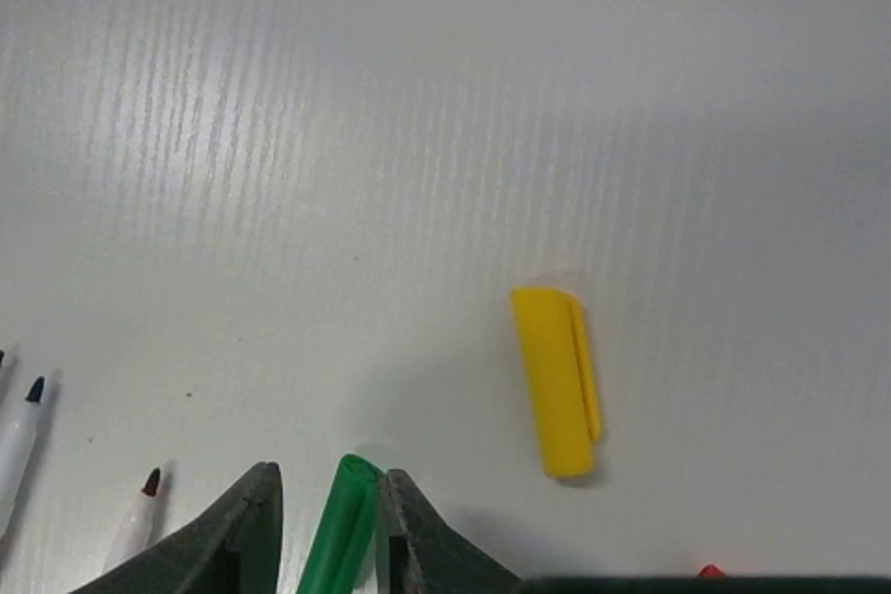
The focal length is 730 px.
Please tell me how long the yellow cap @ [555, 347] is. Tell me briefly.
Best guess, 42 mm.

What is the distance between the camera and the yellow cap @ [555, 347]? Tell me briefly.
I'd estimate 158 mm.

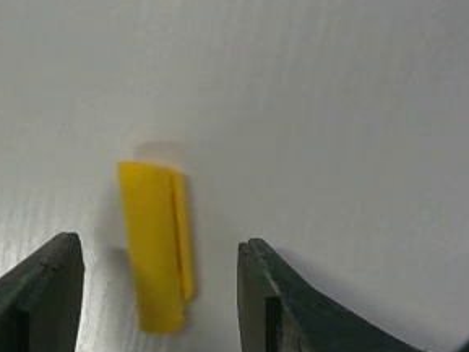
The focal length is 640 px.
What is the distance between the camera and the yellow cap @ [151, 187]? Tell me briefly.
I'd estimate 150 mm.

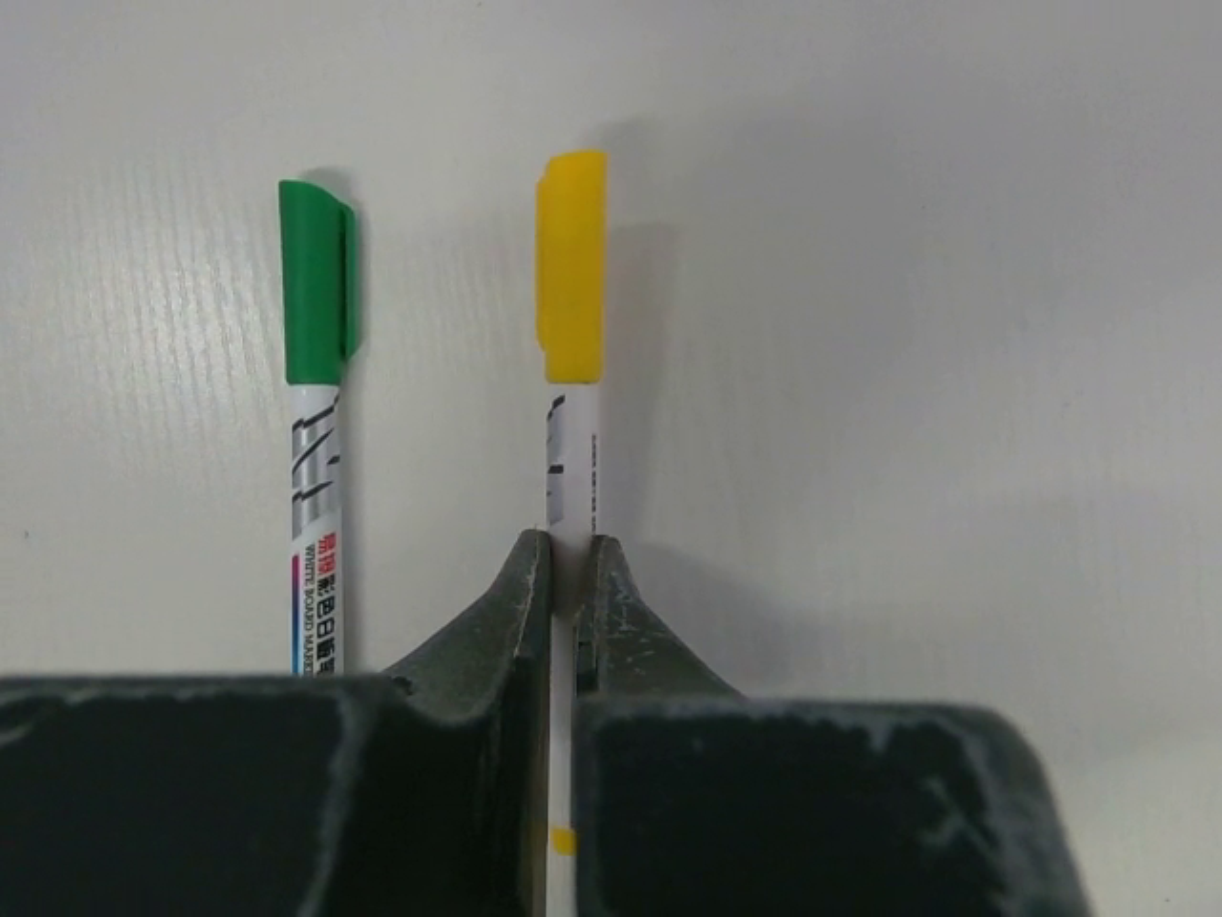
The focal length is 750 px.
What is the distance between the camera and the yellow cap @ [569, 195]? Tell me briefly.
I'd estimate 124 mm.

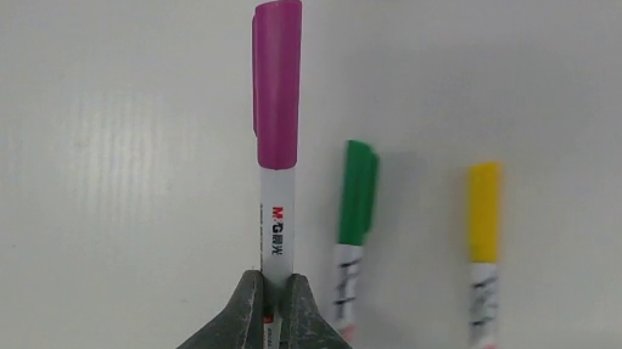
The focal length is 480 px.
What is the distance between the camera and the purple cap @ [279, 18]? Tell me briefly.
I'd estimate 112 mm.

